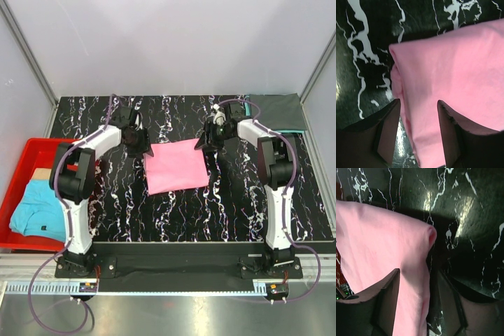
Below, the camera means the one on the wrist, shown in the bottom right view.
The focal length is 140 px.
To center the gripper on the pink t-shirt at (376, 245), go left or right?
left

Depth of the pink t-shirt at (376, 245) from the viewer? No need to be exact. Say it as you would aloud.
seventeen centimetres

